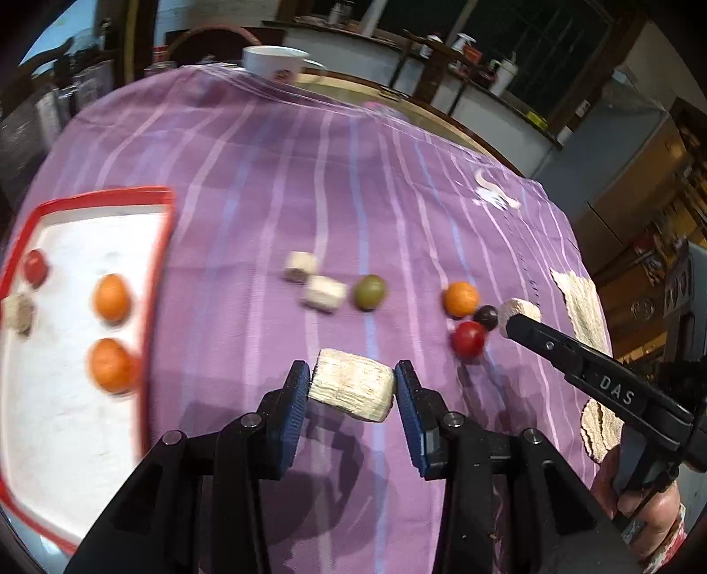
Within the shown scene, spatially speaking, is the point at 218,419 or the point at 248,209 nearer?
the point at 218,419

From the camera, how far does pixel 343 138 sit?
12.99 inches

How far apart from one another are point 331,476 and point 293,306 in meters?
0.125

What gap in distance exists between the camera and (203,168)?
22.9 centimetres

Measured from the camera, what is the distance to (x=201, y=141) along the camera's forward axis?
241 millimetres

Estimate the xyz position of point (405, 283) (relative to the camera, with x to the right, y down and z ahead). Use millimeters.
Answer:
(48, -12, 243)

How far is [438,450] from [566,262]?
55.3 cm

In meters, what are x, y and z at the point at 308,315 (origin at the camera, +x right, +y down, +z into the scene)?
(-0.033, 0.014, 0.201)

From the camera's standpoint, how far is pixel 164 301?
0.167 m

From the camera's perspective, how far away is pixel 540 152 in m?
1.278

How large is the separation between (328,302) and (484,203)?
1.034ft

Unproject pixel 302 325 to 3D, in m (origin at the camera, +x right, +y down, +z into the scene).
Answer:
(-0.037, 0.021, 0.195)

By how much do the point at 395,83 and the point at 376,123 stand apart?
1054 millimetres

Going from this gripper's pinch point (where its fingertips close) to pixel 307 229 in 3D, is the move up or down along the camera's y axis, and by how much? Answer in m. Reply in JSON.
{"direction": "up", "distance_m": 0.094}

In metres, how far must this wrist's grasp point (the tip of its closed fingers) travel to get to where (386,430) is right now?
0.077

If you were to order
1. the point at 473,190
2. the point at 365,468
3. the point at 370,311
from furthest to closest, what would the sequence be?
the point at 473,190, the point at 370,311, the point at 365,468

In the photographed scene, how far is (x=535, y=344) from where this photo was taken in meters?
0.136

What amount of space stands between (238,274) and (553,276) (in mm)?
457

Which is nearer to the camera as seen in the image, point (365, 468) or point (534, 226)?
point (365, 468)

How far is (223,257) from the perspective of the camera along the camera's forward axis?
198mm

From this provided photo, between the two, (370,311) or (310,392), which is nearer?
(310,392)

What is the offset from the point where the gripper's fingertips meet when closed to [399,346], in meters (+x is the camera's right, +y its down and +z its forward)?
(0.037, 0.004, 0.080)

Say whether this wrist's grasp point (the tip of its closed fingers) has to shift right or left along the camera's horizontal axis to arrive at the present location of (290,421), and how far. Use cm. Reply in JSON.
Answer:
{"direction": "left", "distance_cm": 2.0}

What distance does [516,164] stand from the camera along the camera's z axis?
139.5 centimetres

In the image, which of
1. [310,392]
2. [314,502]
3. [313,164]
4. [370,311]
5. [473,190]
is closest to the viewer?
[310,392]

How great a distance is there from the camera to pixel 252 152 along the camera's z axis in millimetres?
270

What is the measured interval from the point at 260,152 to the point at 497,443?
339mm
